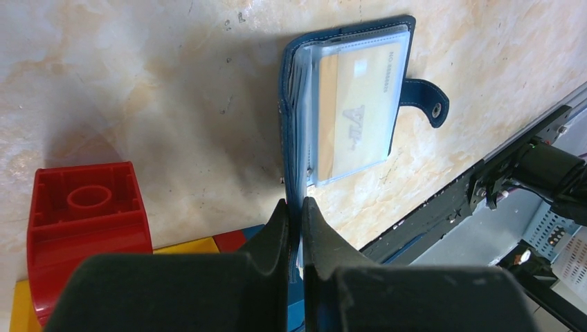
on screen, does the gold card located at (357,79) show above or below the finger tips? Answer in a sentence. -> In the picture, the gold card located at (357,79) is above the finger tips.
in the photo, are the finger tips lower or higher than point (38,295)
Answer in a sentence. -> The finger tips are higher in the photo.
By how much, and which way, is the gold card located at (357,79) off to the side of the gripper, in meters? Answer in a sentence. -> To line the gripper up with the gold card located at (357,79), it needs to move 0.034 m to the right.
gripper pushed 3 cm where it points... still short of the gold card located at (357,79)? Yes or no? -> yes
